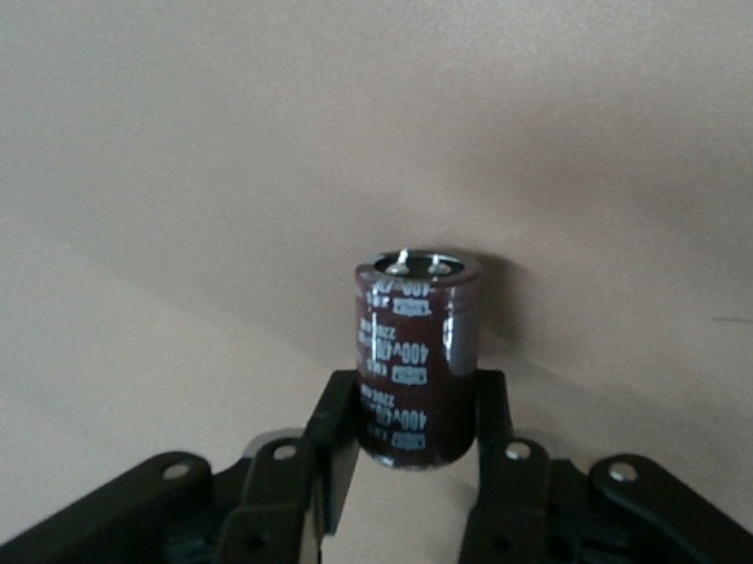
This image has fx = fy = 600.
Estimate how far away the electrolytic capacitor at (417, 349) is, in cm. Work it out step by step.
Actual span ≈ 5.3 cm
Edge pixels: (417, 249), (417, 468)
Span in pixels = 468 - 249 = 219 px
Distance from the camera = focal length × actual span / span in pixels = 600 × 5.3 / 219 = 14.5 cm
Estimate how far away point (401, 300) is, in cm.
13.4
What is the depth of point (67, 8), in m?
0.185
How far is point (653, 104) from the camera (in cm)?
14.3
